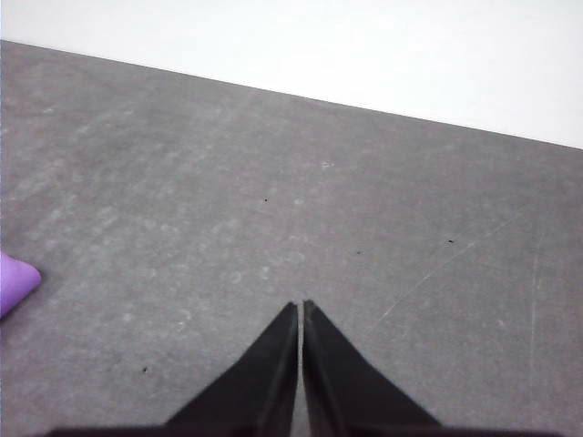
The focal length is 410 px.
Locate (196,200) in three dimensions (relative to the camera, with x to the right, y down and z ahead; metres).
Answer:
(-0.124, -0.020, 0.497)

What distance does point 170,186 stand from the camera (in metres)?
0.51

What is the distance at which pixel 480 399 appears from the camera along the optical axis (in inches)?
13.56

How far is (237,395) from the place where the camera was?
7.5 centimetres

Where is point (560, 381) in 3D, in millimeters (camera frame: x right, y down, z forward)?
(230, 144, 363)

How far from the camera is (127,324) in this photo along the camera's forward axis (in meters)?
0.37

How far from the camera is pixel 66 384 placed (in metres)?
0.32

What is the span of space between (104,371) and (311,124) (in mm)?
459

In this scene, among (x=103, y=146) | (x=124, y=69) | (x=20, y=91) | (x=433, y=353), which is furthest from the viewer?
(x=124, y=69)

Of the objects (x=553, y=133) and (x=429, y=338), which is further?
(x=553, y=133)

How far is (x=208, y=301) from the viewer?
392 millimetres

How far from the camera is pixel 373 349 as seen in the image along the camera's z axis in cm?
37.0

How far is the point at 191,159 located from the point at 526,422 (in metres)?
0.47

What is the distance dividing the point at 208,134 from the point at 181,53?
0.718 ft

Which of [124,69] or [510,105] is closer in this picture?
[510,105]

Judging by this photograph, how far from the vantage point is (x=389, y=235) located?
0.48m

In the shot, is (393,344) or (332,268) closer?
(393,344)

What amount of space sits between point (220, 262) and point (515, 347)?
0.968ft

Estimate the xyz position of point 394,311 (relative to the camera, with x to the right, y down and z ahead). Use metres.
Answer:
(0.093, 0.092, 0.403)

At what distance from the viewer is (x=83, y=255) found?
1.380ft

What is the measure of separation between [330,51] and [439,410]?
54.4cm

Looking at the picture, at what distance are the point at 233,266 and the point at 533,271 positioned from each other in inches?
12.95

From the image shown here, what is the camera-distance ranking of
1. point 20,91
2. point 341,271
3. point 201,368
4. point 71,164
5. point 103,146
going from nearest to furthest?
point 201,368, point 341,271, point 71,164, point 103,146, point 20,91
